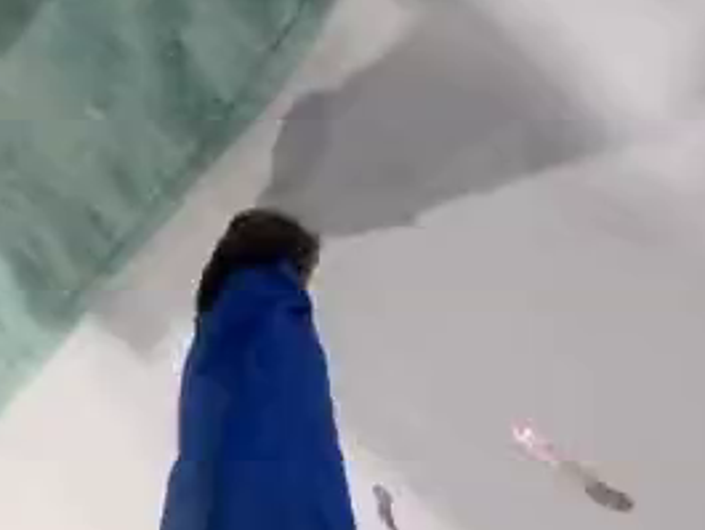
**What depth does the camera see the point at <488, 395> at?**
Estimated at 19.3 centimetres.

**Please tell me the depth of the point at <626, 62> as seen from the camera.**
Maybe 16.6 centimetres.

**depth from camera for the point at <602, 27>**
Roughly 16.5 centimetres.

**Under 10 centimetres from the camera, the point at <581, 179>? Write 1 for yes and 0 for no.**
0

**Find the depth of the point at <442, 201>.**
It's roughly 18.3 centimetres from the lens.

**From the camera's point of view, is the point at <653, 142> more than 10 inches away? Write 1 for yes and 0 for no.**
0

